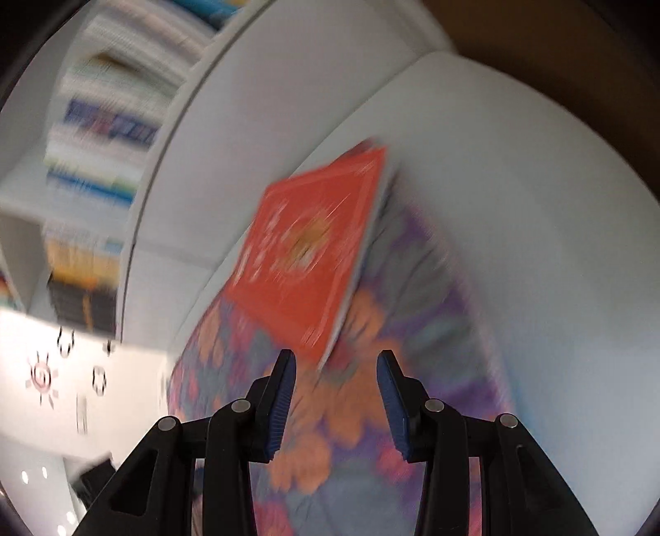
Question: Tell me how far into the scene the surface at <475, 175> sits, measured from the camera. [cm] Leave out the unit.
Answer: 13.0

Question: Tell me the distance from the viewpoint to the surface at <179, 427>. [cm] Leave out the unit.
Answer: 6.3

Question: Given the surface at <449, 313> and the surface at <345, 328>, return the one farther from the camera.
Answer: surface at <345, 328>

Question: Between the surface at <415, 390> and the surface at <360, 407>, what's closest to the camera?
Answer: surface at <415, 390>

